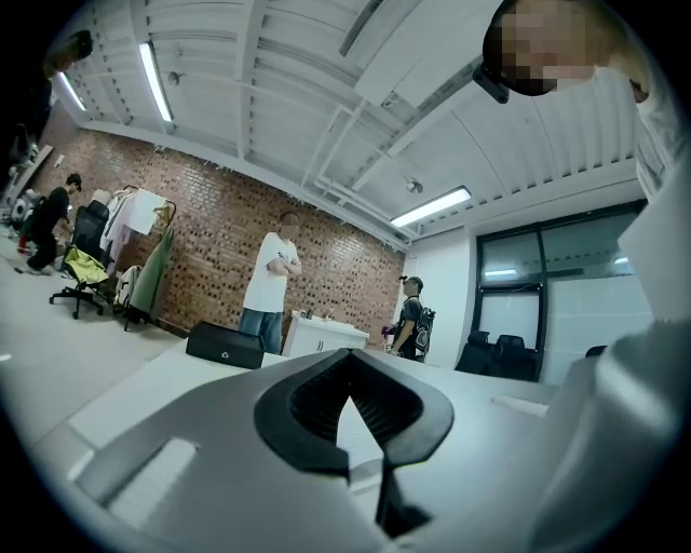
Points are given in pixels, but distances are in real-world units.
Prompt: How far is the spot at x=298, y=134 located from the spot at x=397, y=240?
Response: approx. 2.40m

Prompt: Quick check: how far is the spot at x=310, y=205 from the spot at x=482, y=190?
Response: approx. 2.46m

Prompt: What's the range from the camera to the spot at x=428, y=130?
Response: approx. 1.22m

Prompt: i need the depth for the spot at x=310, y=205
Response: approx. 2.40m

Prompt: What is the direct line distance between the spot at x=208, y=175 and the spot at x=428, y=130?
Response: approx. 2.85m

